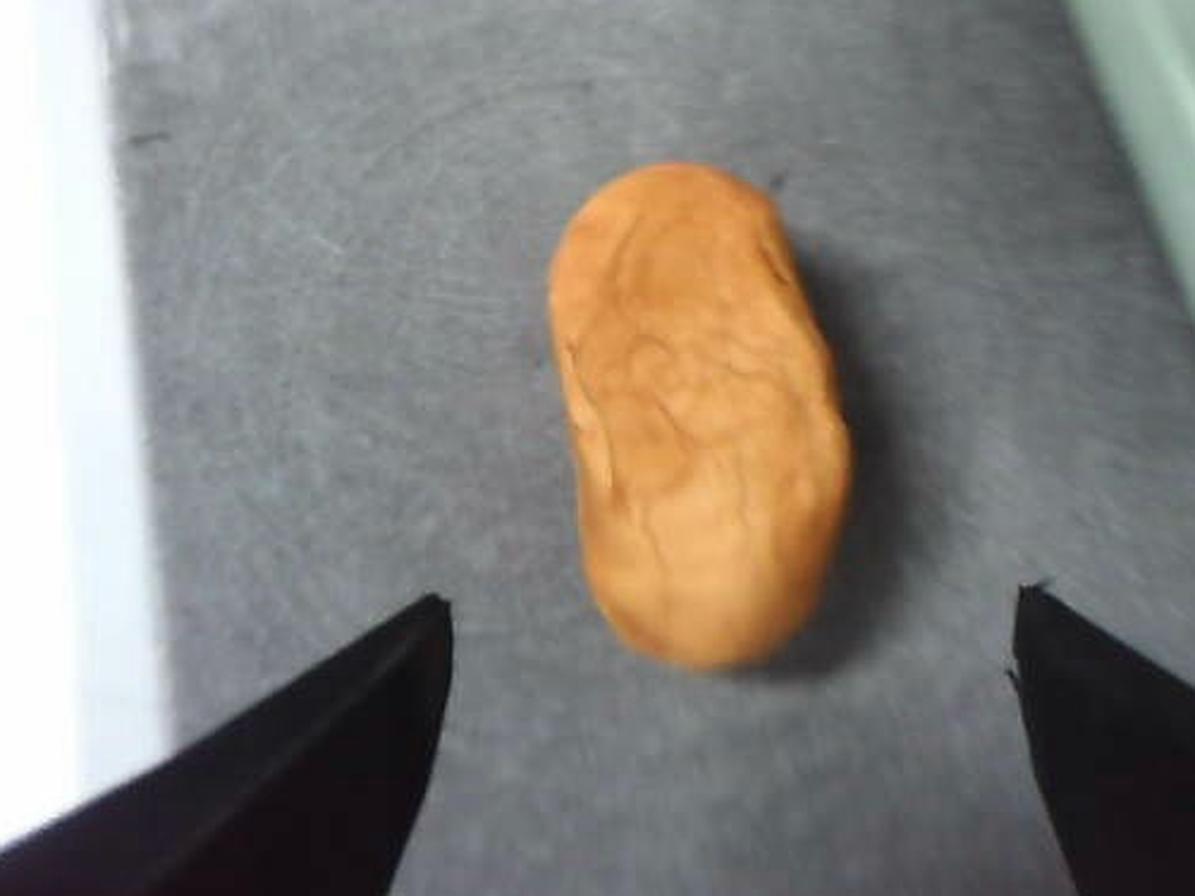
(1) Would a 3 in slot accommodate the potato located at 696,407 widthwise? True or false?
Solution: true
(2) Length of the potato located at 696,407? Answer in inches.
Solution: 3.5 in
